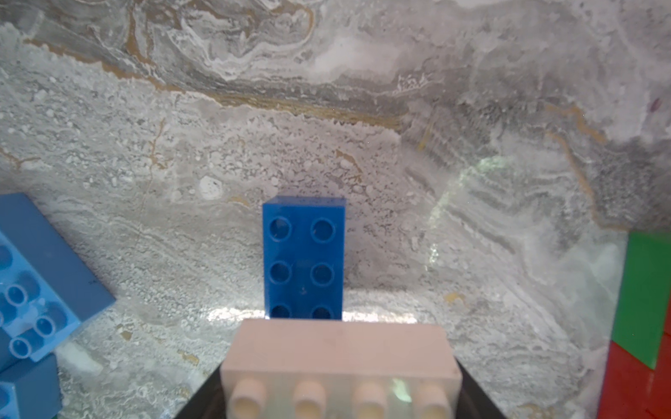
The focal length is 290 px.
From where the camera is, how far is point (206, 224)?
0.132m

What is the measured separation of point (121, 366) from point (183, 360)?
0.034 meters

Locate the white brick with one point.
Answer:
(341, 352)

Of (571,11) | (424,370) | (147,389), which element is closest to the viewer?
(424,370)

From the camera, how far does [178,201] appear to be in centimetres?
13.1

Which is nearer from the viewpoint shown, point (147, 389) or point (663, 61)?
point (663, 61)

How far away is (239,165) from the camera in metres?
0.126

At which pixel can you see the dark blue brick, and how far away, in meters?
(304, 258), 0.112 meters

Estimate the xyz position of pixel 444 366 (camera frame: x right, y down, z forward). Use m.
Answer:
(0.027, 0.036, 0.072)

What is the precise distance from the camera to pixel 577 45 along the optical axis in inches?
4.34

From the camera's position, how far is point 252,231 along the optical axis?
132mm

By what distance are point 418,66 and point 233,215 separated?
9.9 cm

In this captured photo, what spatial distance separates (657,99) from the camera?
112 millimetres

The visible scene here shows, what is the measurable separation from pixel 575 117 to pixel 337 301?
0.118 m

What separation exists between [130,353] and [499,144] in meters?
0.199

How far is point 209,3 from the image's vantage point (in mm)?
115

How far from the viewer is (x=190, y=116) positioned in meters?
0.124

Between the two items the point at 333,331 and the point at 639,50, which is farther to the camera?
the point at 639,50

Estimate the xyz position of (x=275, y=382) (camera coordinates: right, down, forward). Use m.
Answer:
(-0.014, 0.039, 0.070)
